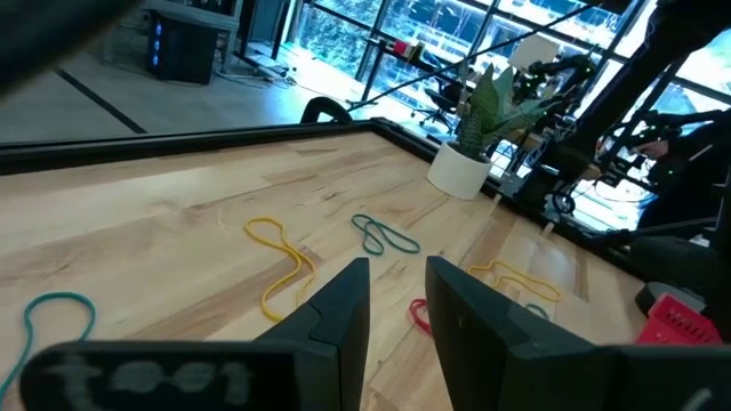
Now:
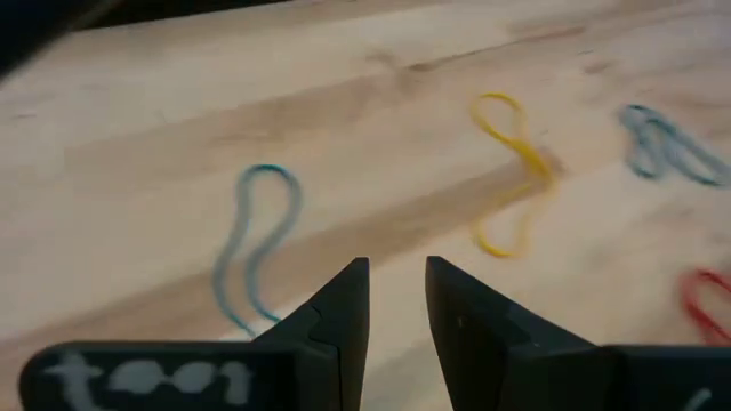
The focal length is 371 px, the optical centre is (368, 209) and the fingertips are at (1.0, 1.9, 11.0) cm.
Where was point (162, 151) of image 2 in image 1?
out of view
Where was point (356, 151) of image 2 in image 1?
[149, 270]
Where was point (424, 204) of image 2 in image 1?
[217, 299]
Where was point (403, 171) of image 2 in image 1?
[195, 279]
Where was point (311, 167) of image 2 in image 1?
[104, 288]
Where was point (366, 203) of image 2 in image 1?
[163, 307]
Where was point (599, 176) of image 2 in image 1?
[344, 259]
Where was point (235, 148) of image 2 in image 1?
[21, 285]
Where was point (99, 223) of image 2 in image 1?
out of view
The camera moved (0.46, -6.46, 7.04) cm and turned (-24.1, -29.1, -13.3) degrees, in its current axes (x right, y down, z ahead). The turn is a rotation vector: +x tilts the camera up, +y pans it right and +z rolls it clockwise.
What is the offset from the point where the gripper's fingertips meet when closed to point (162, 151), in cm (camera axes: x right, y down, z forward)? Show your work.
Same point in image 1: out of view, so can't triangulate
Estimated depth: about 20.9 cm
Right of the camera = (x - centre x) * depth / focal length = (162 - 368) * 20.9 / 371 = -11.6 cm
Down from the camera = (y - centre y) * depth / focal length = (151 - 209) * 20.9 / 371 = -3.3 cm
From the fingertips = (right, down, depth) - fingertips = (-11.6, -3.3, 20.9) - (1.0, 1.9, 11.0) = (-12.6, -5.2, 9.9) cm
Between the fingers? no
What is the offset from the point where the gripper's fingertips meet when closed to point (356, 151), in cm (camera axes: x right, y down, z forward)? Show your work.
Same point in image 1: (149, 270)
Lens distortion: small
Corrected for the turn = (149, 270) rotated by (24.1, 29.1, 13.3) degrees = (366, 85)
Parallax in y = 85 - 151 = -66 px
Pixels from centre = 85 - 209 = -124 px
Depth = (focal length * move down - pixels from centre * move ahead) / parallax = (371 * (-6.46) - (-124) * 7.04) / (-66) = (-2396.66 - (-872.96)) / (-66) = -1523.7 / (-66) = 23.1 cm
Right of the camera = (x - centre x) * depth / focal length = (356 - 368) * 23.1 / 371 = -0.7 cm
Down from the camera = (y - centre y) * depth / focal length = (151 - 209) * 23.1 / 371 = -3.6 cm
From the fingertips = (right, down, depth) - fingertips = (-0.7, -3.6, 23.1) - (1.0, 1.9, 11.0) = (-1.7, -5.5, 12.1) cm
Between the fingers? no
